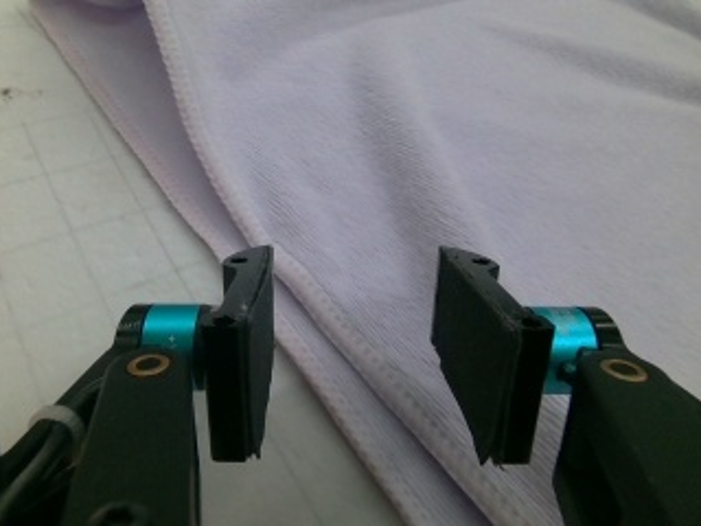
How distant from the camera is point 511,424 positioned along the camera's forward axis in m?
0.076

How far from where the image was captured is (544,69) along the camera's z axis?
0.249 m

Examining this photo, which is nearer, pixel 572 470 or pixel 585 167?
pixel 572 470

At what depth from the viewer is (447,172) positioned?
0.176 metres

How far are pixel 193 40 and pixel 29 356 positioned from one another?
0.128 metres

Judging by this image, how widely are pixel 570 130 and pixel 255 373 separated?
0.199 metres

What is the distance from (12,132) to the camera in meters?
0.138

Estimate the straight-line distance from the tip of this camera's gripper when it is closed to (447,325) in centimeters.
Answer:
2.7

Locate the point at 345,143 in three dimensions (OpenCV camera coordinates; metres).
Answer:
(-0.002, -0.043, 0.173)

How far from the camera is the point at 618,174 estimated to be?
209 mm

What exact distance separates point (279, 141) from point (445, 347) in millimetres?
100

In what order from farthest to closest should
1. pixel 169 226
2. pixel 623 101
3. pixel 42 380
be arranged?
pixel 623 101, pixel 169 226, pixel 42 380

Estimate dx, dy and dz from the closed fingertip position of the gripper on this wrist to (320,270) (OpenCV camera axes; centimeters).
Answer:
(-0.8, -0.5, 2.4)

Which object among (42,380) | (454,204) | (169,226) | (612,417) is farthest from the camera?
(454,204)

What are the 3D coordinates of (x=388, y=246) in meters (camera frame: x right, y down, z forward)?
(0.012, -0.005, 0.150)

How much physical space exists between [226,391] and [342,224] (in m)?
0.087

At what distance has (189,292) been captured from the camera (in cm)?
12.3

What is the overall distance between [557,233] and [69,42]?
19.5cm

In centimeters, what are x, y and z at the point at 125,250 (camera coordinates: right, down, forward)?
(-6.1, -0.3, 12.5)

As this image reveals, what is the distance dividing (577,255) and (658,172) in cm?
8.1

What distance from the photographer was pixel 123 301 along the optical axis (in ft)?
0.380

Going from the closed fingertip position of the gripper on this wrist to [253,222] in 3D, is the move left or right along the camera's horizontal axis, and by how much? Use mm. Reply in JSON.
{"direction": "left", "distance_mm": 27}

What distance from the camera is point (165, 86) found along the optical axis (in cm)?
17.0

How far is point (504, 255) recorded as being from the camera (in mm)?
161

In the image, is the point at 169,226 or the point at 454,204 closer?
the point at 169,226

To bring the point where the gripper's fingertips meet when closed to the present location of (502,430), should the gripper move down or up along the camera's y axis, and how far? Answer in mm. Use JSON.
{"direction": "down", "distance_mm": 19}

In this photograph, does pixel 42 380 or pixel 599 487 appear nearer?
pixel 599 487
